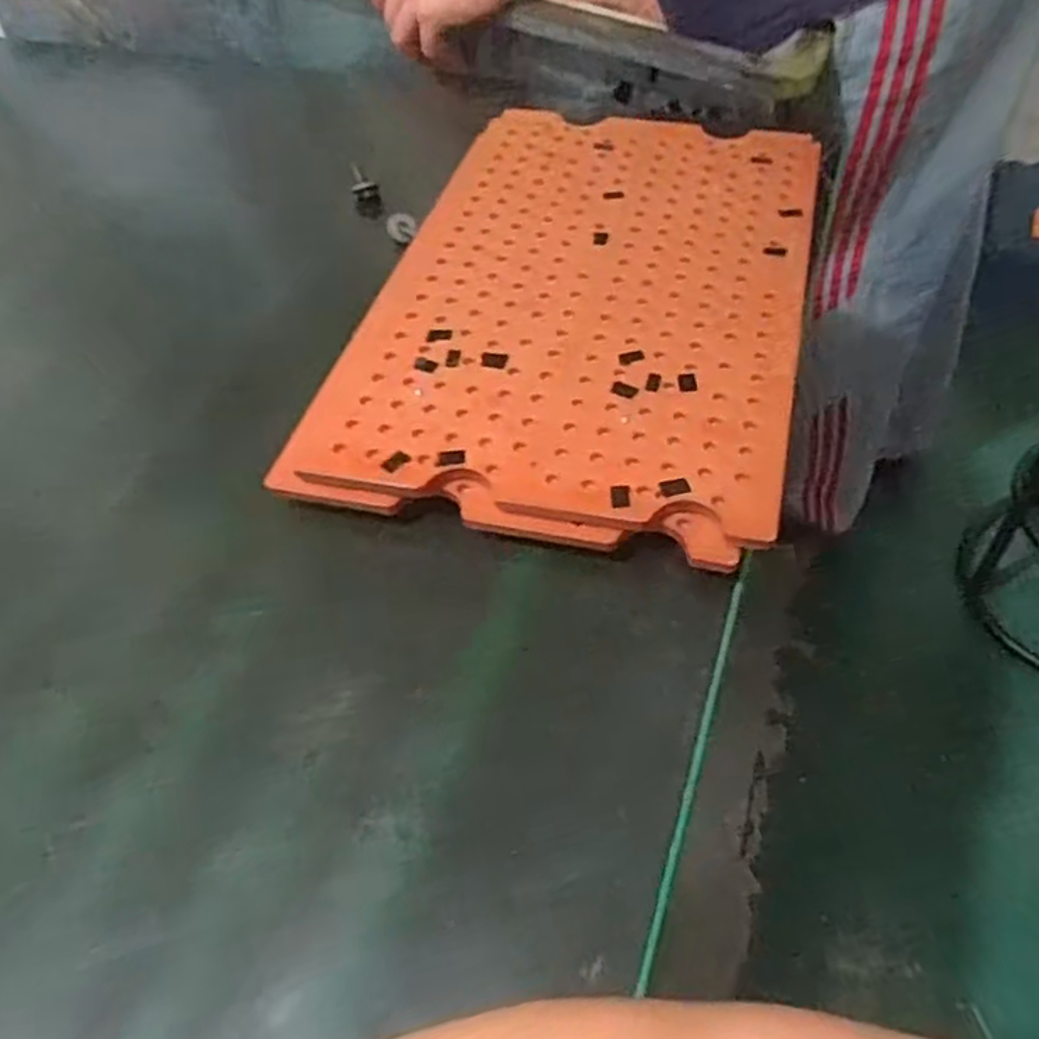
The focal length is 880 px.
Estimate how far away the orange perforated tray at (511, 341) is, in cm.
56.8
